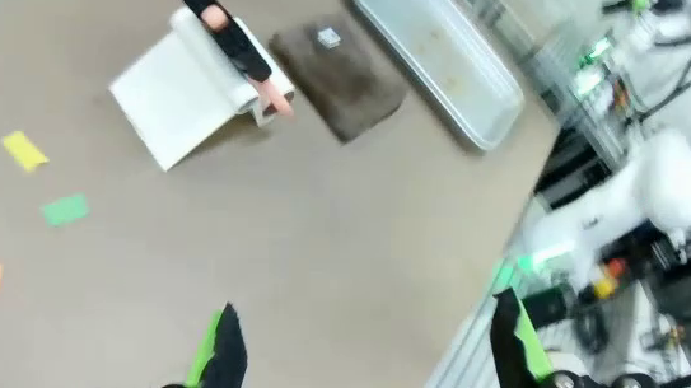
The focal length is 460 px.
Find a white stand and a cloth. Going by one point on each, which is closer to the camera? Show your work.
White stand: pixel (181, 92), depth ≈ 40.2 cm
Cloth: pixel (353, 92), depth ≈ 59.7 cm
Compare the depths: 40.2 < 59.7
Closer: white stand
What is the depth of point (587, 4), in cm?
285.7
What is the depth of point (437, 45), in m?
0.823
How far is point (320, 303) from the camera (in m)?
0.431
